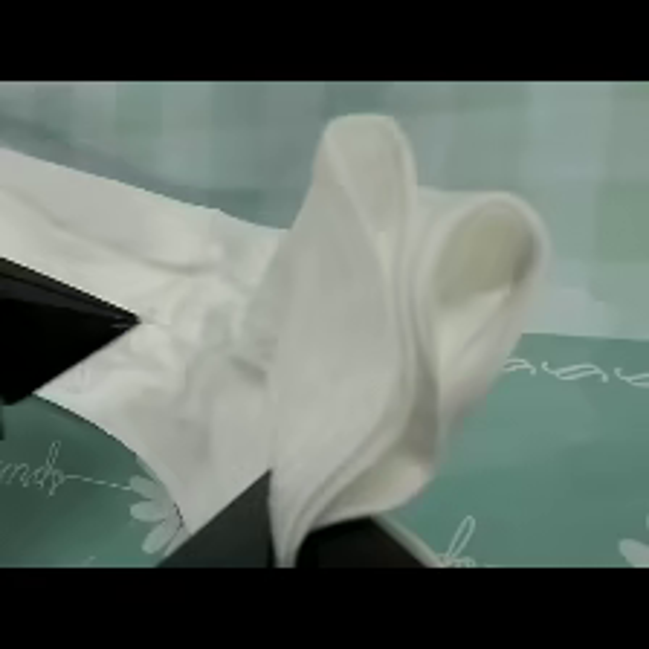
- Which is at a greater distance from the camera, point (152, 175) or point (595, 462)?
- Point (152, 175).
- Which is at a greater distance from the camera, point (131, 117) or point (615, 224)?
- Point (131, 117).
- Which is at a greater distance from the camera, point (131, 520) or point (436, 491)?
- Point (131, 520).
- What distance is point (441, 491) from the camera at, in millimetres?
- 393mm.
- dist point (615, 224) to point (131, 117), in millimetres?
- 321mm.
